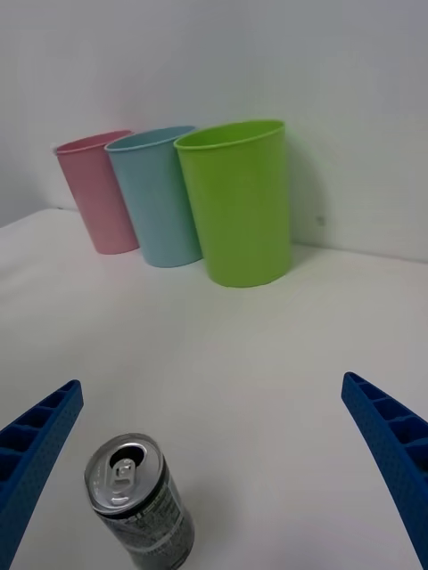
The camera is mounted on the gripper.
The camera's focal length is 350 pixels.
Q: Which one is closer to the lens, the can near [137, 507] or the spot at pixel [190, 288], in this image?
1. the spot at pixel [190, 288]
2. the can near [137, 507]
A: 2. the can near [137, 507]
